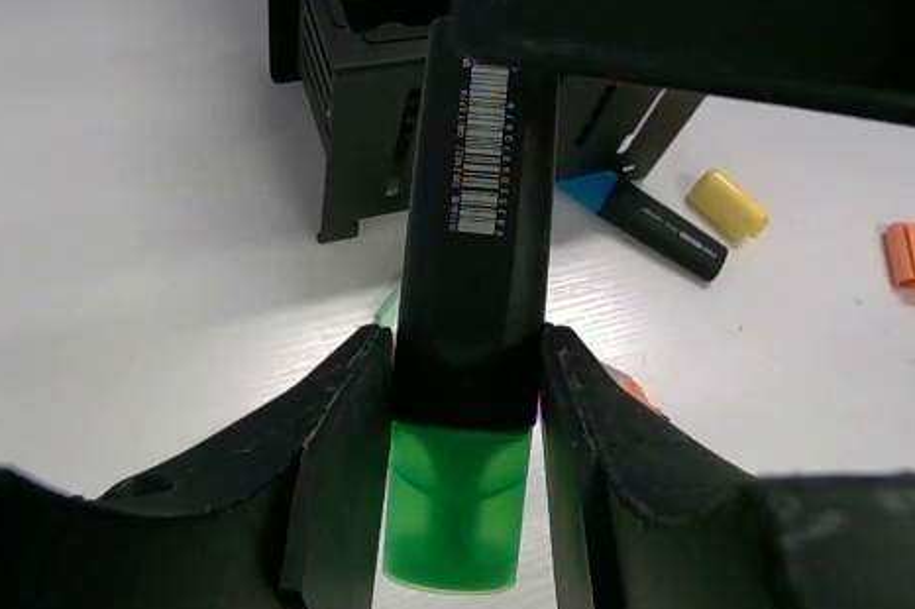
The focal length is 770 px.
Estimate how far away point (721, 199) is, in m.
0.42
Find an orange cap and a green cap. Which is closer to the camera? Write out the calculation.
Orange cap: at (908, 240), depth ≈ 44.5 cm
Green cap: at (458, 480), depth ≈ 13.6 cm
Comparison: 13.6 < 44.5
Closer to the camera: green cap
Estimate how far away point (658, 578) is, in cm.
5.3
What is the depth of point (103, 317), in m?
0.33
